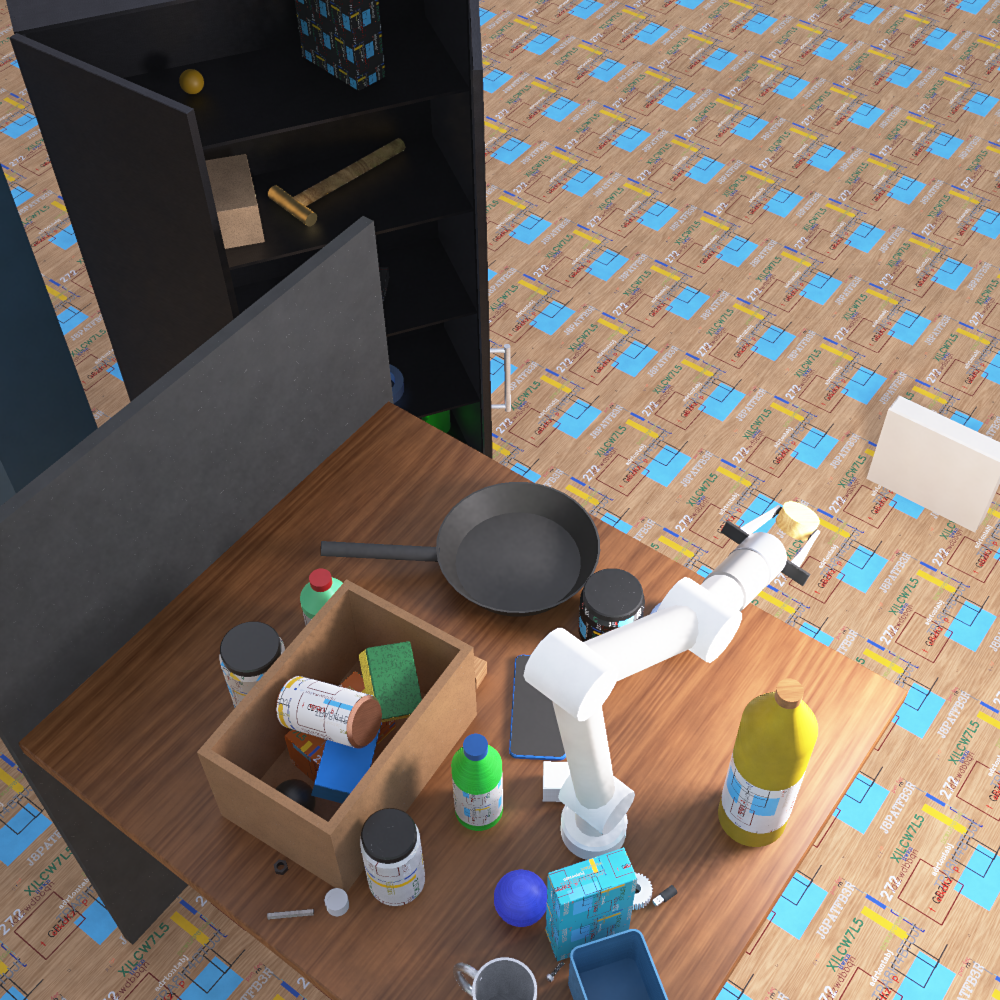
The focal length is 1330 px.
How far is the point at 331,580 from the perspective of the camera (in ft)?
5.850

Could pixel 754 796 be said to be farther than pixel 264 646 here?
No

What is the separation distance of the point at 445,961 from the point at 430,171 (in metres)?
1.474

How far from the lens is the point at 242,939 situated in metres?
2.346

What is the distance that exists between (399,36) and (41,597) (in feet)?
3.940

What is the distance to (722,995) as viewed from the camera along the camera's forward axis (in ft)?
7.461

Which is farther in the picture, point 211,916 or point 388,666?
point 211,916

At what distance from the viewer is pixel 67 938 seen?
2351 mm

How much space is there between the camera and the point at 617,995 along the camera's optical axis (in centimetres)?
156.6

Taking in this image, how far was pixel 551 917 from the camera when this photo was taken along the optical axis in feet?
5.067

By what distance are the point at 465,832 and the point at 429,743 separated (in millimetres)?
126

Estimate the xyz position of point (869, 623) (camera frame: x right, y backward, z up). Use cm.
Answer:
(76.7, -275.0, -25.6)

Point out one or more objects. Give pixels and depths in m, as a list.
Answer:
- sponge (391, 679): 1.664 m
- mug (498, 980): 1.530 m

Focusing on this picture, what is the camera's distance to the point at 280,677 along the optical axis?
1.672 m

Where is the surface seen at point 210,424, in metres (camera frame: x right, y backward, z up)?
(-0.395, -1.810, 0.103)

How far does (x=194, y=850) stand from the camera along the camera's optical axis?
1690mm

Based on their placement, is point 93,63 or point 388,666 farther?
point 93,63

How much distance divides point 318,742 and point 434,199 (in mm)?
1140
